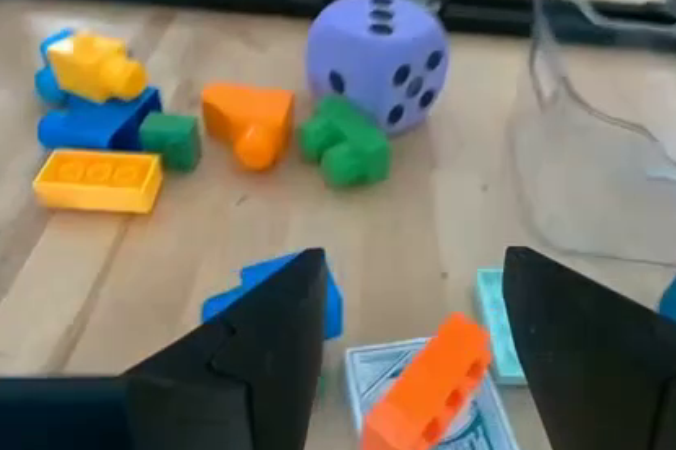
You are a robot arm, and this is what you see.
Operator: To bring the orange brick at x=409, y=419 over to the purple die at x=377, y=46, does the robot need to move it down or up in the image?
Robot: up
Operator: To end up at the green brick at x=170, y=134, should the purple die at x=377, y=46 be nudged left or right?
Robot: left
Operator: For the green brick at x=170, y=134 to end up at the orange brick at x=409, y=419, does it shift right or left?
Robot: right
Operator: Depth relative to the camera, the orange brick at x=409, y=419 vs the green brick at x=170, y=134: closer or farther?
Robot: closer
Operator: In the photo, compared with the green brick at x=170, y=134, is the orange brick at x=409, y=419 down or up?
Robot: down
